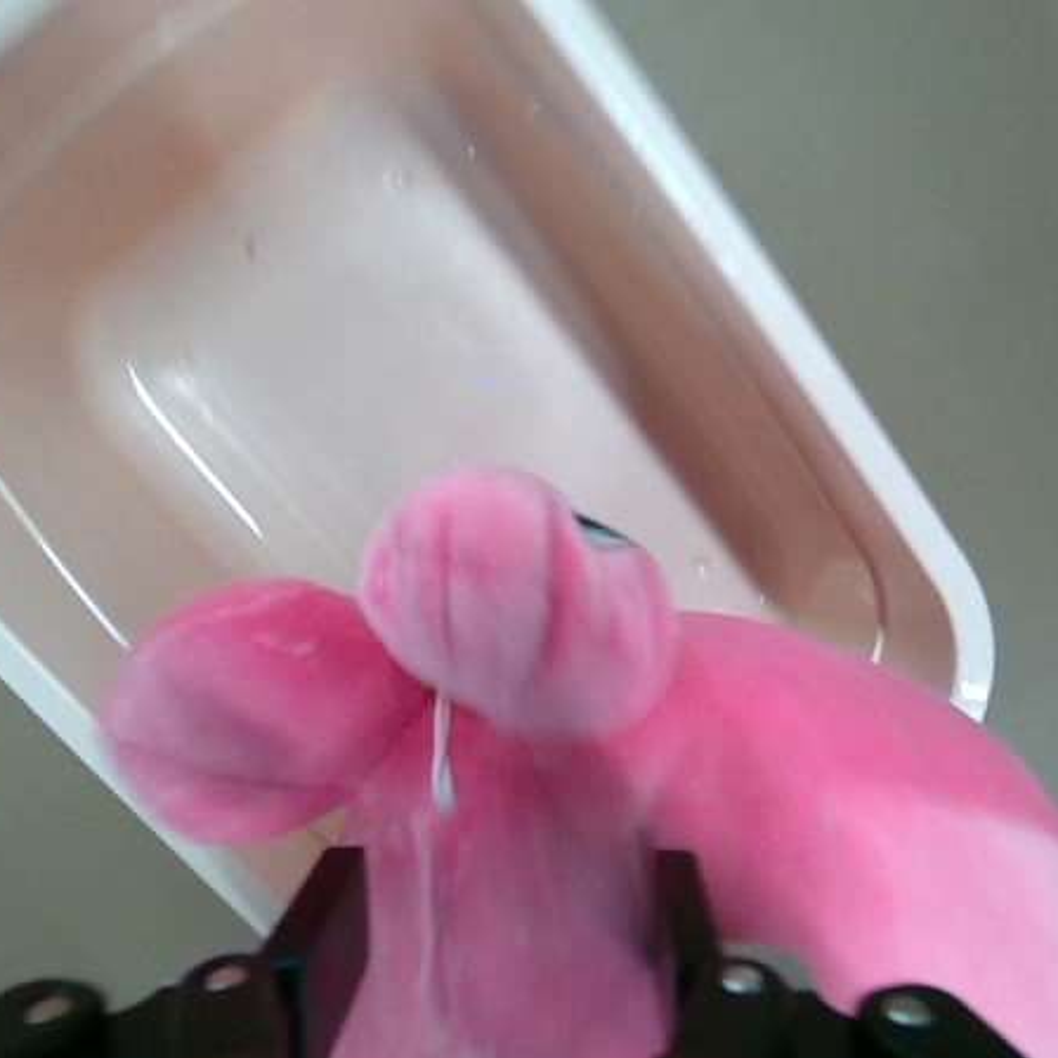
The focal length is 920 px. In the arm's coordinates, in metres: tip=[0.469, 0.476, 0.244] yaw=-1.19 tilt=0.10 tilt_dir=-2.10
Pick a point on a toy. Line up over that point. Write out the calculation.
Toy: at (527, 782)
Spot straight below the gripper: (517, 903)
Offset right in the image ~ 0.002 m
Offset up in the image ~ 0.021 m
Image right, in the arm's axes = (cos(yaw), sin(yaw)) = (cos(-1.19), sin(-1.19)) = (0.372, -0.928)
Image up, in the arm's axes = (-sin(yaw), cos(yaw)) = (0.928, 0.372)
Move = offset right * image right + offset up * image up = 0.002 * (0.372, -0.928) + 0.021 * (0.928, 0.372) = (0.020, 0.006) m
Goal = tip + move = (0.469, 0.476) + (0.020, 0.006) = (0.489, 0.482) m
Length of the move = sqrt(0.020**2 + 0.006**2) = 0.021 m
Lined up to begin with (within 0.02 m)? 0.021 >= 0.02, so no
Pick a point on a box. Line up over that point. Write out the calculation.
Box: at (102, 310)
Spot straight below the gripper: (517, 903)
Offset right in the image ~ -0.161 m
Offset up in the image ~ 0.125 m
Image right, in the arm's axes = (cos(yaw), sin(yaw)) = (cos(-1.19), sin(-1.19)) = (0.372, -0.928)
Image up, in the arm's axes = (-sin(yaw), cos(yaw)) = (0.928, 0.372)
Move = offset right * image right + offset up * image up = -0.161 * (0.372, -0.928) + 0.125 * (0.928, 0.372) = (0.056, 0.196) m
Goal = tip + move = (0.469, 0.476) + (0.056, 0.196) = (0.525, 0.672) m
Length of the move = sqrt(0.056**2 + 0.196**2) = 0.204 m
Lined up to begin with (within 0.02 m)? 0.204 >= 0.02, so no
